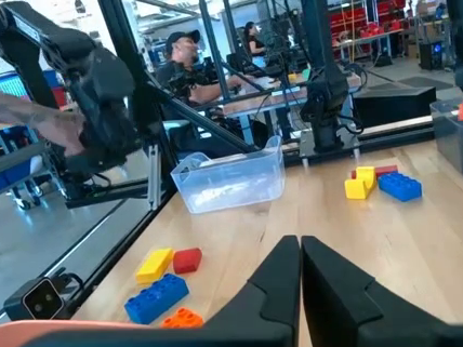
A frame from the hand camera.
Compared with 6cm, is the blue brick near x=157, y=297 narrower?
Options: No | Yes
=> Yes
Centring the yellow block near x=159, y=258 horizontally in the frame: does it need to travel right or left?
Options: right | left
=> right
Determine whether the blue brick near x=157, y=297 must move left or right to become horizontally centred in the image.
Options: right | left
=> right
